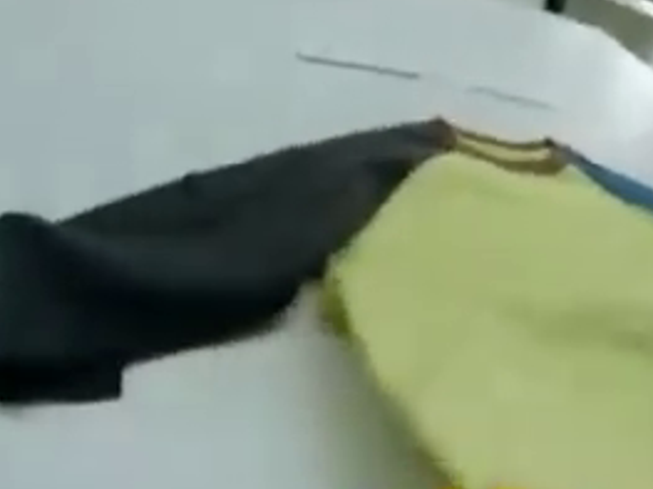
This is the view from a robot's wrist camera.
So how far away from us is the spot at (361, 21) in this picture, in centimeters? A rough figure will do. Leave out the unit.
65
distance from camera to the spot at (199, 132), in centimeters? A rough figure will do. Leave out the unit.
38
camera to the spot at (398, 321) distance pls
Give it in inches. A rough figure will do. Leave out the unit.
10
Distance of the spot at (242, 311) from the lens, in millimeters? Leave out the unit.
253
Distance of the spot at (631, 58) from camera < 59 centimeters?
No
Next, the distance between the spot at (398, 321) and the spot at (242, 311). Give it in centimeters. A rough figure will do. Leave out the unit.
8
